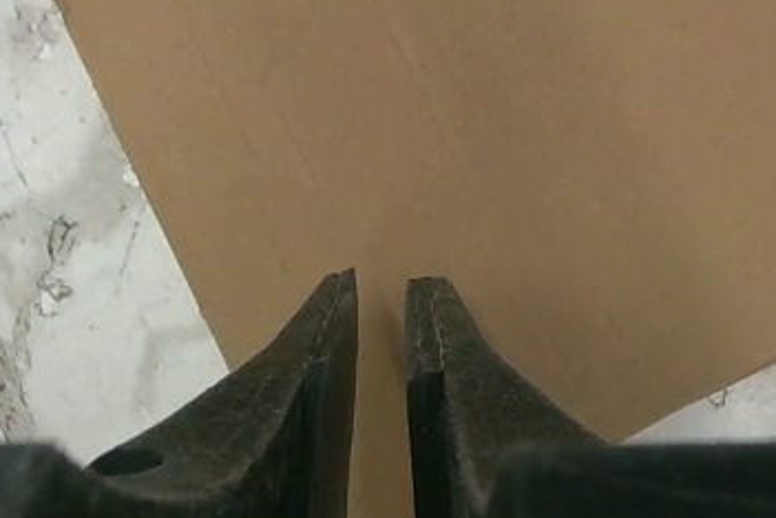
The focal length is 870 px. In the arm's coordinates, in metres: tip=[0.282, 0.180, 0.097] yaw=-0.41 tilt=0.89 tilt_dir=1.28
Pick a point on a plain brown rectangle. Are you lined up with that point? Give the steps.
Plain brown rectangle: pixel (463, 25)
Spot straight below the gripper: (399, 279)
Gap right in the image ≈ 0.012 m
Gap up in the image ≈ 0.049 m
Image right, in the arm's axes = (cos(yaw), sin(yaw)) = (cos(-0.41), sin(-0.41)) = (0.917, -0.399)
Image up, in the arm's axes = (-sin(yaw), cos(yaw)) = (0.399, 0.917)
Move = gap right * image right + gap up * image up = 0.012 * (0.917, -0.399) + 0.049 * (0.399, 0.917) = (0.031, 0.040) m
Target = tip + move = (0.282, 0.180) + (0.031, 0.040) = (0.313, 0.220) m
Length of the move = sqrt(0.031^2 + 0.040^2) = 0.051 m
Lined up (within 0.02 m)? 0.051 >= 0.02, so no
